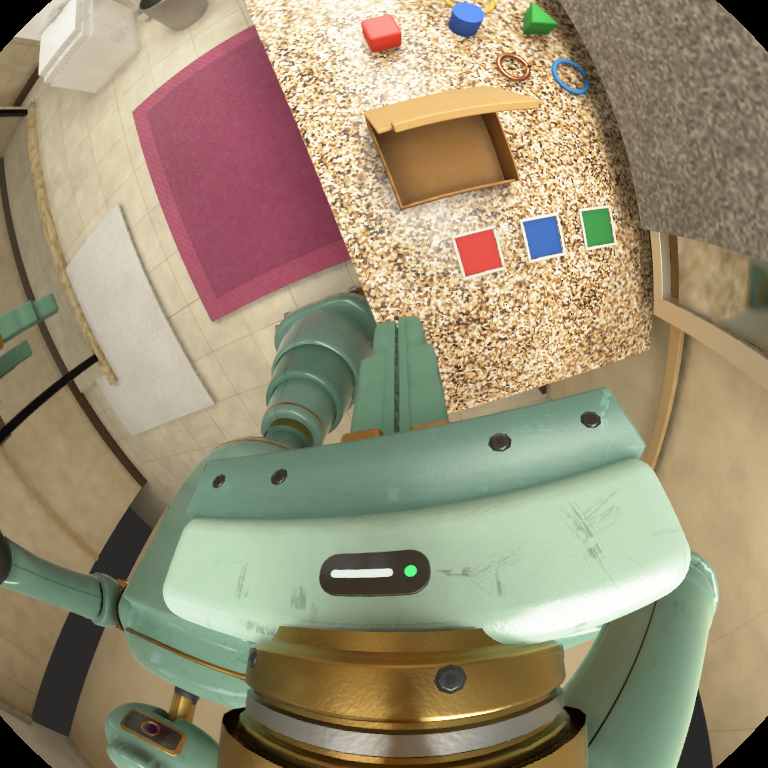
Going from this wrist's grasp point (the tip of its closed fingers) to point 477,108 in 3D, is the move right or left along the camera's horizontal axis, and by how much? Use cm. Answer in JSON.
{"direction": "right", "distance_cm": 7.7}

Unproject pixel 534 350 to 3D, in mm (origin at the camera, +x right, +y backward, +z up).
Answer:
(284, -528, 63)

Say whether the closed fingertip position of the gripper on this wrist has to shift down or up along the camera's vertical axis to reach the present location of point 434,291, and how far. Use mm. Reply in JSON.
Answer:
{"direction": "up", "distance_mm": 129}

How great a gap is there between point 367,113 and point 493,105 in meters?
0.179

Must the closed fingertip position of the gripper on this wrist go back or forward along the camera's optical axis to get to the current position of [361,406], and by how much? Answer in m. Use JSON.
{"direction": "back", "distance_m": 0.051}

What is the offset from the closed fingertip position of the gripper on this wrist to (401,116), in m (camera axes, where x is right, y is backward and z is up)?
(0.009, -0.078, 0.250)

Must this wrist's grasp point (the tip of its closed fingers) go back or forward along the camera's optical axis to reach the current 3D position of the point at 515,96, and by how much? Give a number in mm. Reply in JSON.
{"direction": "forward", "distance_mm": 53}

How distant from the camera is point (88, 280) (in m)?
1.257

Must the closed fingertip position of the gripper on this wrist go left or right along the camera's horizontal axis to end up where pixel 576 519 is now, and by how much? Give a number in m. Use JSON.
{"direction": "right", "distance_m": 0.022}

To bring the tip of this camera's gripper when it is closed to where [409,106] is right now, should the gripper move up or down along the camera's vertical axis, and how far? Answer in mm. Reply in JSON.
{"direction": "up", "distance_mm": 299}

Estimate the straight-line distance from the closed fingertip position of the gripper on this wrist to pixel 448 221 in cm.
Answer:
37.0

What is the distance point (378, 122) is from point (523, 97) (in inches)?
6.36

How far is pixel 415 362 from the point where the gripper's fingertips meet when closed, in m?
0.044

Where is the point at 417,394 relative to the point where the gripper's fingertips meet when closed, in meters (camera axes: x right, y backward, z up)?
(0.002, 0.055, -0.027)

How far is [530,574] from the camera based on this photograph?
0.036 meters

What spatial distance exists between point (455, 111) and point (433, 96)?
13.6 cm

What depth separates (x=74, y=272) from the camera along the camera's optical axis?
1216 millimetres

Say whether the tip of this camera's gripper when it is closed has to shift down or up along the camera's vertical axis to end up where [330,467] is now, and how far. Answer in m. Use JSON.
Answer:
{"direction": "down", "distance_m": 0.042}

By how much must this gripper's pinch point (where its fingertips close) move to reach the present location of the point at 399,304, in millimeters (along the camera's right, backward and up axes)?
(17, -347, 109)

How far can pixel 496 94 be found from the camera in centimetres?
21.9
